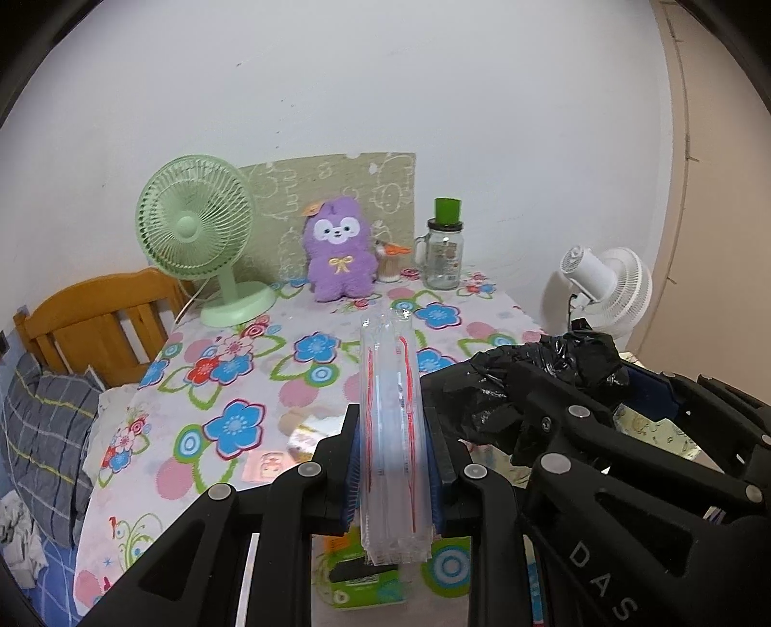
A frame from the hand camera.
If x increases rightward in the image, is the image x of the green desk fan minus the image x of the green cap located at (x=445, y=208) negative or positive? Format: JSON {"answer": "negative"}
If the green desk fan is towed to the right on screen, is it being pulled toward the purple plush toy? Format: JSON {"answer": "yes"}
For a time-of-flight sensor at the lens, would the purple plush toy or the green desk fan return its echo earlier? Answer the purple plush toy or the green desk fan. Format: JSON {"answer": "the green desk fan"}
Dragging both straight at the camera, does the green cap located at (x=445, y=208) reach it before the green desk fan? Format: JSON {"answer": "no"}
